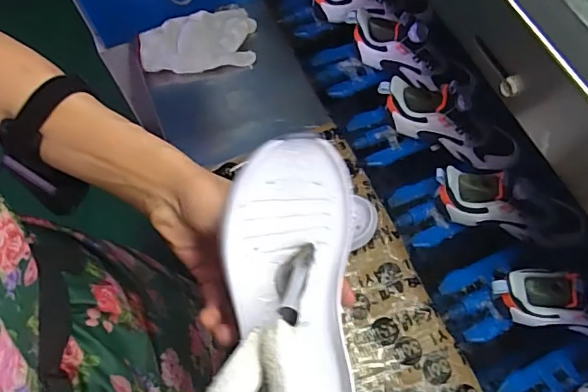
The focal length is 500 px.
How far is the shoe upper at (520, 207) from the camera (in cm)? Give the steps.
Edge pixels: (436, 186), (586, 226)
True span: about 20.9 cm
Span in pixels = sqrt((586 - 436)^2 + (226 - 186)^2) = 155 px
Depth = focal length * true span / span in pixels = 500 * 20.9 / 155 = 67.4 cm
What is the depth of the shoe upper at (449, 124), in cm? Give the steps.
Edge pixels: (380, 89), (519, 155)
True span: about 22.3 cm
Span in pixels = sqrt((519 - 380)^2 + (155 - 89)^2) = 154 px
Depth = focal length * true span / span in pixels = 500 * 22.3 / 154 = 72.4 cm
